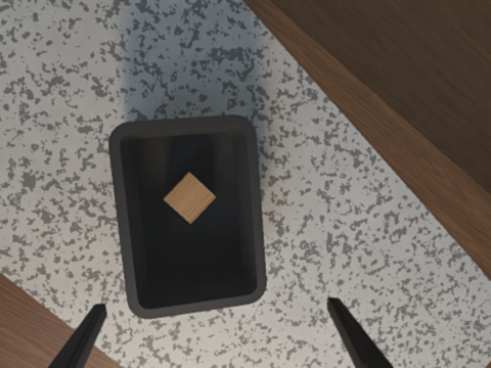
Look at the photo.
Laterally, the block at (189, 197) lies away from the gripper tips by 0.8 inches left.
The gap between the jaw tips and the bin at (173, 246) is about 6.0 inches.
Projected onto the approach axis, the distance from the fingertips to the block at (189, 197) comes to 4.7 inches.
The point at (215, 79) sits 7.8 inches from the gripper's fingertips.
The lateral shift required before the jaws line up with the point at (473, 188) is 10.4 inches right.
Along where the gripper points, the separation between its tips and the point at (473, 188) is 7.2 inches.
